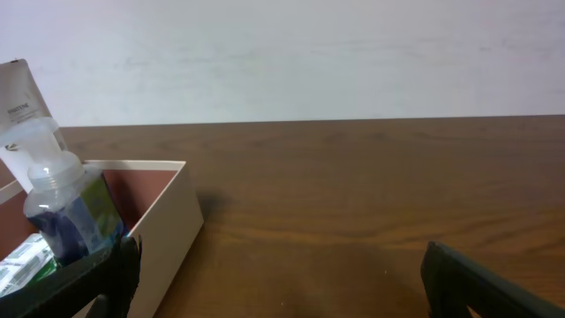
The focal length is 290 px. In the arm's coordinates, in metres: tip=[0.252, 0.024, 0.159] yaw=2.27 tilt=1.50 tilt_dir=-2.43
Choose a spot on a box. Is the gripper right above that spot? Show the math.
Box: at (150, 185)
Going straight down, the gripper lands: below the image
Gap right in the image ≈ -0.169 m
Gap up in the image ≈ 0.215 m
Image right, in the arm's axes = (cos(yaw), sin(yaw)) = (cos(2.27), sin(2.27)) = (-0.644, 0.765)
Image up, in the arm's axes = (-sin(yaw), cos(yaw)) = (-0.765, -0.644)
Move = gap right × image right + gap up × image up = -0.169 × (-0.644, 0.765) + 0.215 × (-0.765, -0.644) = (-0.056, -0.268) m
Goal = tip + move = (0.252, 0.024) + (-0.056, -0.268) = (0.196, -0.244) m
Length of the move = √((-0.056)² + (-0.268)²) = 0.274 m
Lined up (within 0.02 m)? 0.274 ≥ 0.02, so no
